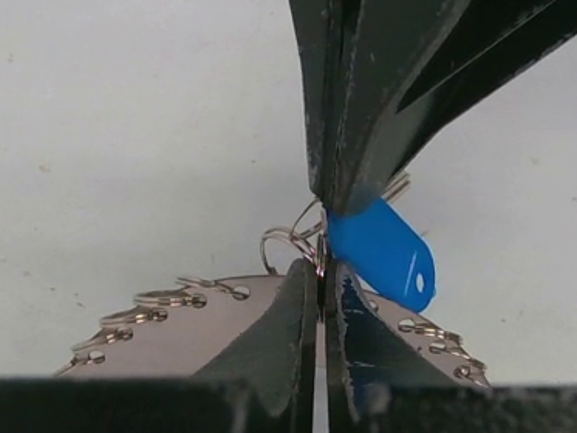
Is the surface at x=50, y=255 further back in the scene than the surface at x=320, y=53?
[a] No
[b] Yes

b

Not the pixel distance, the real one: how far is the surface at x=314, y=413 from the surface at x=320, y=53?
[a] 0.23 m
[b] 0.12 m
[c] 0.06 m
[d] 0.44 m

c

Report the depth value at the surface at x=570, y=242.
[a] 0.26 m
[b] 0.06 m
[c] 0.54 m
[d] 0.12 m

a

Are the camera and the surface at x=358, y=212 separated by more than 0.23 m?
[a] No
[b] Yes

a

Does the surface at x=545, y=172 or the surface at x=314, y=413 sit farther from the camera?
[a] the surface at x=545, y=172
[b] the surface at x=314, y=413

a

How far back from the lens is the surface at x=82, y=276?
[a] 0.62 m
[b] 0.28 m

b

